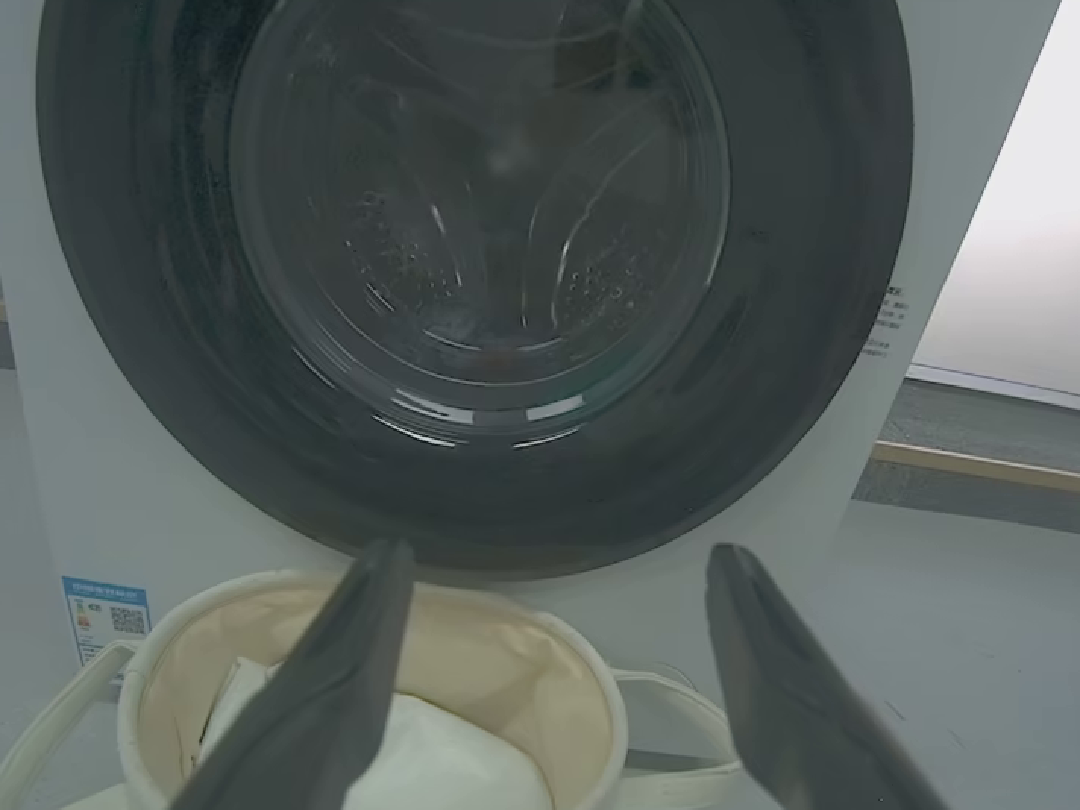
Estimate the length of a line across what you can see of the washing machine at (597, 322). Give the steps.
Real size ≈ 60.8 cm
Opposite edges: (9, 322), (923, 322)
Size in pixels = 923 - 9 = 914 px
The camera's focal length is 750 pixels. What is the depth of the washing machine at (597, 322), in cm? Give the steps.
Depth = focal length × real size / size in pixels = 750 × 60.8 / 914 = 49.9 cm
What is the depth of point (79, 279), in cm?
44.3
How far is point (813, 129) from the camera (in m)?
0.416
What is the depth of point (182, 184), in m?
0.440
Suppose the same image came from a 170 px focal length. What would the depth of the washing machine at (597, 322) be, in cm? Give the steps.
Depth = focal length × real size / size in pixels = 170 × 60.8 / 914 = 11.3 cm
